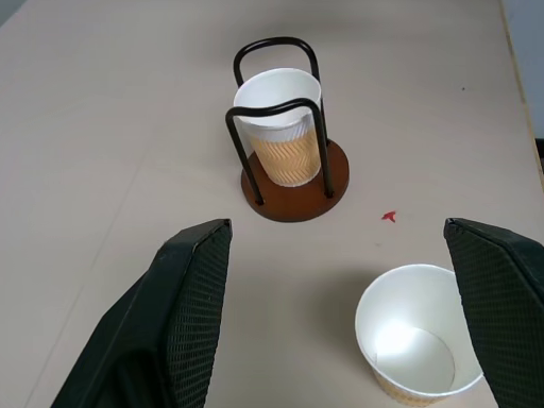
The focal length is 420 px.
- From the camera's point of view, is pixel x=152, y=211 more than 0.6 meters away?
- no
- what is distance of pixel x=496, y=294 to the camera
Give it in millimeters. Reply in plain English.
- The depth of pixel x=496, y=294 is 77 millimeters.
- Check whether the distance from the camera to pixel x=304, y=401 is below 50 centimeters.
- yes
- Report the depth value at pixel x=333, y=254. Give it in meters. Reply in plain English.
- Seen from the camera, pixel x=333, y=254 lies at a depth of 0.351 meters.
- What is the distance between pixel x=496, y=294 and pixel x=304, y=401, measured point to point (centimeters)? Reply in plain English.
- Pixel x=496, y=294 and pixel x=304, y=401 are 24.3 centimeters apart.
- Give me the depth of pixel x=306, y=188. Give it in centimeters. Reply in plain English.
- Looking through the camera, pixel x=306, y=188 is about 38.7 centimeters away.
